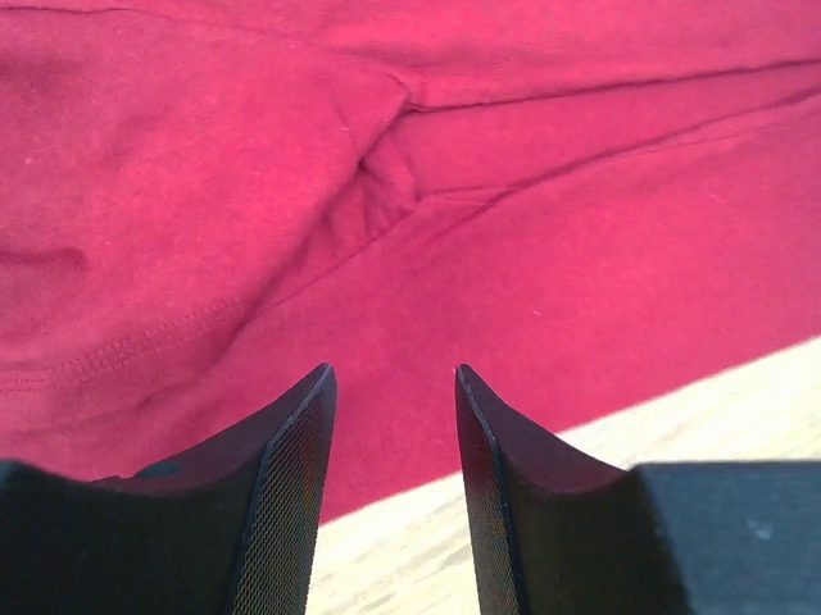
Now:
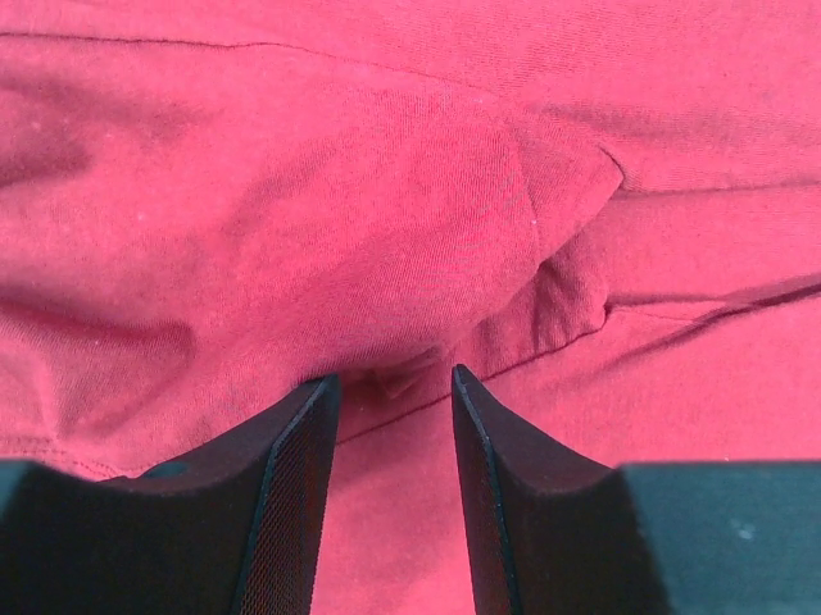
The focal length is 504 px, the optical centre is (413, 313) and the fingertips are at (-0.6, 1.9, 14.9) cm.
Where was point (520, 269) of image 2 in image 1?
[343, 168]
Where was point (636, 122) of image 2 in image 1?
[412, 56]
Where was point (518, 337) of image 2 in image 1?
[355, 230]
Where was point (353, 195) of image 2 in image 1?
[206, 126]
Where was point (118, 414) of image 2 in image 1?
[26, 325]
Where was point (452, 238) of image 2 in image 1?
[289, 153]
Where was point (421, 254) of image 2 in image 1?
[270, 169]
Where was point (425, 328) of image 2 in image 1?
[286, 225]
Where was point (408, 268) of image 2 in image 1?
[264, 182]
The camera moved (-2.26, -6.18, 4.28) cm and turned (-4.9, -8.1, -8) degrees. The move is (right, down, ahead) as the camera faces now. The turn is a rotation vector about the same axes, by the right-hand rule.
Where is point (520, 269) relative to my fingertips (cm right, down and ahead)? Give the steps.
Match in image 1: (343, 168)
Lens distortion: small
Without the rotation = (343, 168) rotated by (4.9, 8.1, 8) degrees = (438, 118)
Shift in y = 118 - 269 = -151 px
Pixels from centre = 118 - 313 = -195 px
Depth = (focal length * move down - pixels from centre * move ahead) / shift = (504 * (-6.18) - (-195) * 4.28) / (-151) = (-3114.72 - (-834.6)) / (-151) = -2280.12 / (-151) = 15.1 cm
Right of the camera = (x - centre x) * depth / focal length = (520 - 413) * 15.1 / 504 = 3.2 cm
Down from the camera = (y - centre y) * depth / focal length = (269 - 313) * 15.1 / 504 = -1.3 cm
Offset = (right, down, depth) - fingertips = (3.2, -1.3, 15.1) - (-0.6, 1.9, 14.9) = (3.8, -3.2, 0.2) cm
Is that point where the fingertips would close? no
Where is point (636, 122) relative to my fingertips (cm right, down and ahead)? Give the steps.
Match in image 1: (412, 56)
Lens distortion: small
Without the rotation = (412, 56) rotated by (4.9, 8.1, 8) degrees = (527, 2)
Shift in y = 2 - 122 = -120 px
Pixels from centre = 2 - 313 = -311 px
Depth = (focal length * move down - pixels from centre * move ahead) / shift = (504 * (-6.18) - (-311) * 4.28) / (-120) = (-3114.72 - (-1331.08)) / (-120) = -1783.64 / (-120) = 14.9 cm
Right of the camera = (x - centre x) * depth / focal length = (636 - 413) * 14.9 / 504 = 6.6 cm
Down from the camera = (y - centre y) * depth / focal length = (122 - 313) * 14.9 / 504 = -5.6 cm
Offset = (right, down, depth) - fingertips = (6.6, -5.6, 14.9) - (-0.6, 1.9, 14.9) = (7.2, -7.5, 0.0) cm
Is that point where the fingertips would close? no
